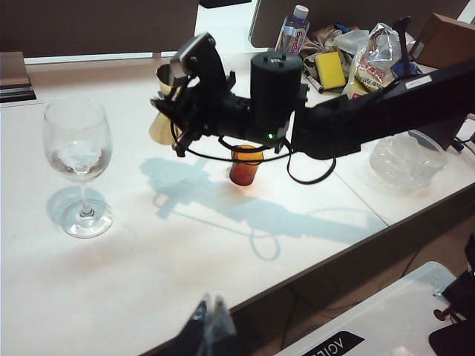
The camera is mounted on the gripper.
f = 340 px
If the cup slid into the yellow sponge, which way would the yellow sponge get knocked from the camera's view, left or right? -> right
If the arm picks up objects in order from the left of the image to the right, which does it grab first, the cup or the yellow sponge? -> the cup
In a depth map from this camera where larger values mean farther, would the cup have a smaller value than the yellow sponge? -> yes
